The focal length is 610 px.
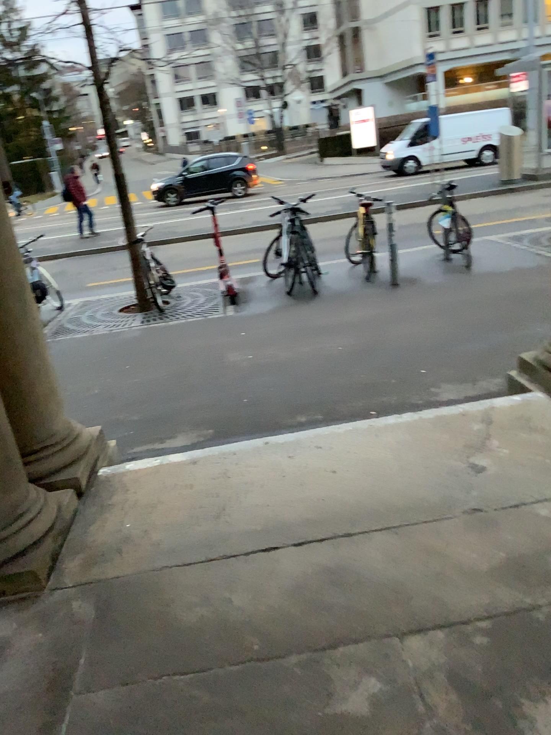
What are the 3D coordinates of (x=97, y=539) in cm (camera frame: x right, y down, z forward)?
(-73, 74, 251)

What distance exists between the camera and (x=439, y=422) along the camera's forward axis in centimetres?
307

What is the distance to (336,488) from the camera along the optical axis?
2.62 meters

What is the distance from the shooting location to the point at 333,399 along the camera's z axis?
161 inches

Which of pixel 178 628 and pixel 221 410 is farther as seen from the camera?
pixel 221 410

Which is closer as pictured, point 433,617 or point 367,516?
point 433,617

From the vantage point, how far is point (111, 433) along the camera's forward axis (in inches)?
157

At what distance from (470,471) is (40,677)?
1.79 meters

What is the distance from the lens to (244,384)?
14.9 feet

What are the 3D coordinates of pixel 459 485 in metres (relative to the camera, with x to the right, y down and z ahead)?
(0.76, 0.52, 2.50)

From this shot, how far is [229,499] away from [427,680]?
4.01ft

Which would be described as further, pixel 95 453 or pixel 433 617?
pixel 95 453

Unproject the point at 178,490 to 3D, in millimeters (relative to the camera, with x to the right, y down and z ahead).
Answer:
(-445, 608, 2809)

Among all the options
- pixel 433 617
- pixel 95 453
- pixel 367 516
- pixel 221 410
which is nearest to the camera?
pixel 433 617

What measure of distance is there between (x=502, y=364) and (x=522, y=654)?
9.29ft

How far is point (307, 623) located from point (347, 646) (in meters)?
0.16

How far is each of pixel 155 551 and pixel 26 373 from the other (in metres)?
1.07

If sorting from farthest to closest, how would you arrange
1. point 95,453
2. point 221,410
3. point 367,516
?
1. point 221,410
2. point 95,453
3. point 367,516

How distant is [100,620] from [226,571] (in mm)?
455

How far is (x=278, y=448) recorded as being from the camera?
3062mm

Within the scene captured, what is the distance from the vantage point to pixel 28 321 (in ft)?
9.20

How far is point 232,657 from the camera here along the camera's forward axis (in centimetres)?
182

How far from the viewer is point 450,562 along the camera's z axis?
2.07 m
